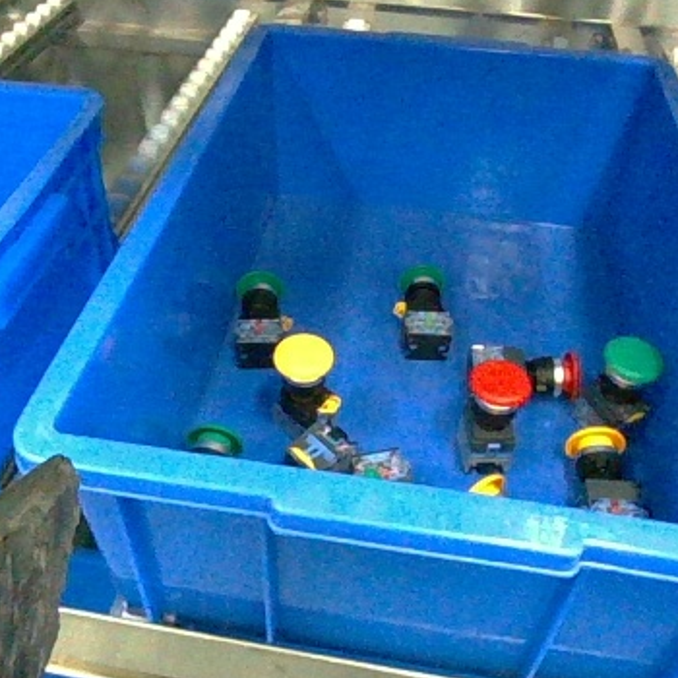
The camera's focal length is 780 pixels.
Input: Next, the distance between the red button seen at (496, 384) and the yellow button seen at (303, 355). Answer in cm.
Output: Close to 13.3 cm.
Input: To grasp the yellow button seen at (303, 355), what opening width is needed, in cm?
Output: Probably around 4.1 cm.
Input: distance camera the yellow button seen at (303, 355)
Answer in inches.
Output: 21.1 in, roughly.
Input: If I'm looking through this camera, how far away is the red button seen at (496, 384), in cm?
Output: The camera is 51.9 cm from the red button seen at (496, 384).
